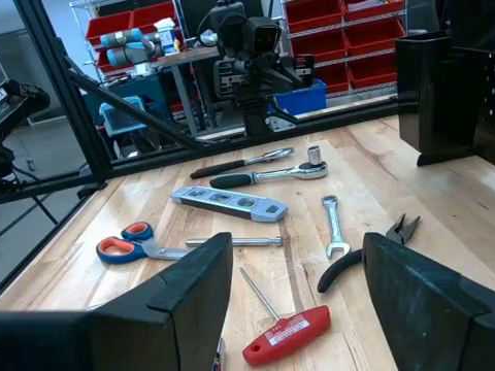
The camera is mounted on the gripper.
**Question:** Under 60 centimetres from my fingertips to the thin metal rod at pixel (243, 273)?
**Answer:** Yes.

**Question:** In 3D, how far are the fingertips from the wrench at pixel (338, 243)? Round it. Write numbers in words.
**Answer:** Twenty-seven centimetres.

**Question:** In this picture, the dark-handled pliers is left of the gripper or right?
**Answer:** Right.

